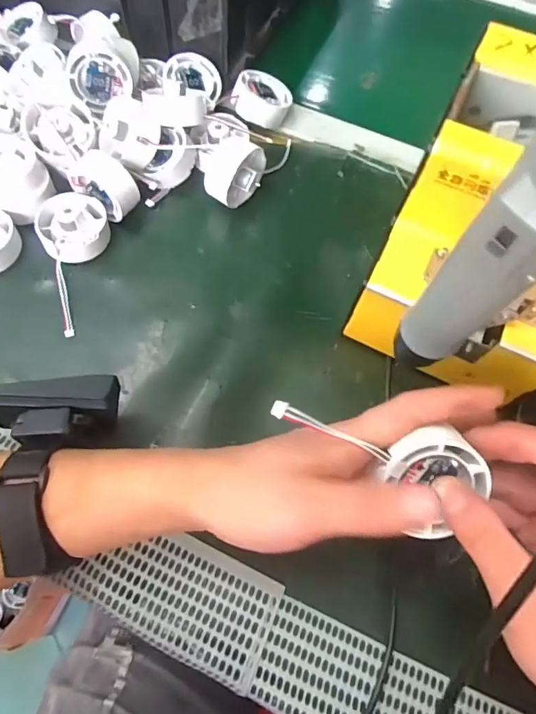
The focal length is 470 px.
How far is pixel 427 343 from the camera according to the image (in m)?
0.251

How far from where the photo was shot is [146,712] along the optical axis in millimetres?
419

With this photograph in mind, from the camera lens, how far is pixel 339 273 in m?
0.374

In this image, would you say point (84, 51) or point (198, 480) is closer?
point (198, 480)

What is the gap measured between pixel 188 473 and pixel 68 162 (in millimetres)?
271

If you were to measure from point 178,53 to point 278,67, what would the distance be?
178 mm

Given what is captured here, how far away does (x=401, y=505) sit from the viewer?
20.6 cm

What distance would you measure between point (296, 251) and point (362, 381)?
11.7 centimetres

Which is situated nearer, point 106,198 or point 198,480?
point 198,480

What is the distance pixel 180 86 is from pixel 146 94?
0.030 metres

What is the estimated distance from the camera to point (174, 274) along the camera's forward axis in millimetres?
382

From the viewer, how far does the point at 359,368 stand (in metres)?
0.357

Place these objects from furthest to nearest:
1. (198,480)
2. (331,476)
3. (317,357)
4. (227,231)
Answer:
1. (227,231)
2. (317,357)
3. (198,480)
4. (331,476)

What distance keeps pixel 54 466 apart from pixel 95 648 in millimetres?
285

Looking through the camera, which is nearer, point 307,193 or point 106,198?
point 106,198

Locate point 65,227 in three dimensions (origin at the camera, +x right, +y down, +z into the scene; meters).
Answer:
(-0.161, -0.104, 0.361)

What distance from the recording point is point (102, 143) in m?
0.380

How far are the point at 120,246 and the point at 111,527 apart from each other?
0.231 m

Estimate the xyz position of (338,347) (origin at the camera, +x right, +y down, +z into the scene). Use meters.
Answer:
(0.053, -0.009, 0.362)

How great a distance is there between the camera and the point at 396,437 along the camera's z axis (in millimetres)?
243

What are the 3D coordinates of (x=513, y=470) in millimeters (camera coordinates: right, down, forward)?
(130, 59, 267)

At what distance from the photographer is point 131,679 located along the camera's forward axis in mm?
429

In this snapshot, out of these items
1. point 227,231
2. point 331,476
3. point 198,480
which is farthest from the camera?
point 227,231
